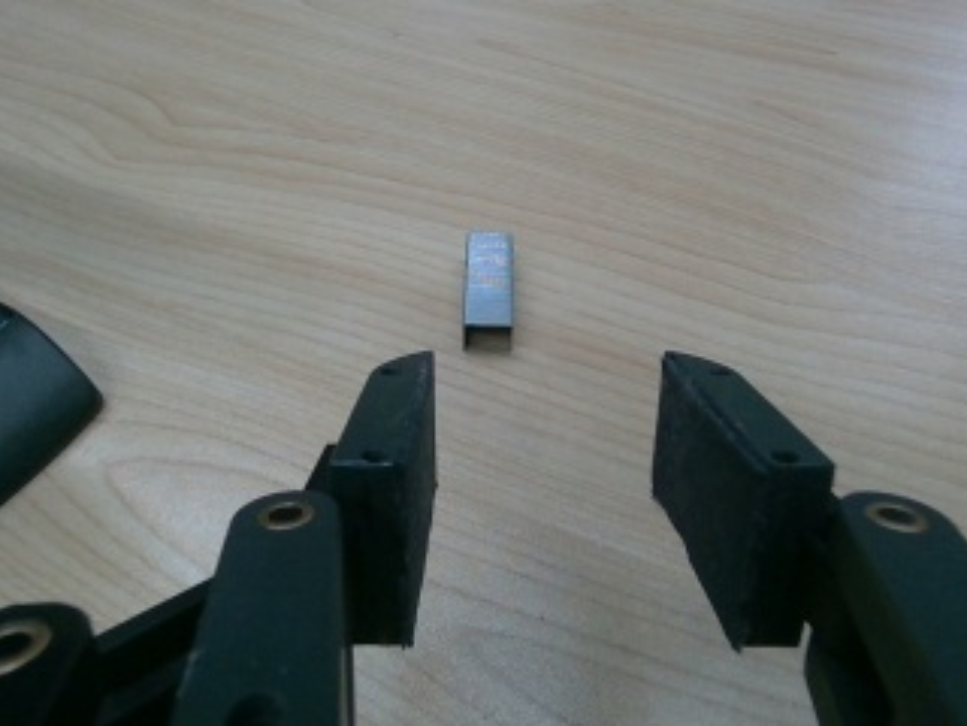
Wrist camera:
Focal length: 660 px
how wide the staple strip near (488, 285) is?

Looks like 1.3 cm.

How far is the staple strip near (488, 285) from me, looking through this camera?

About 17.1 cm.

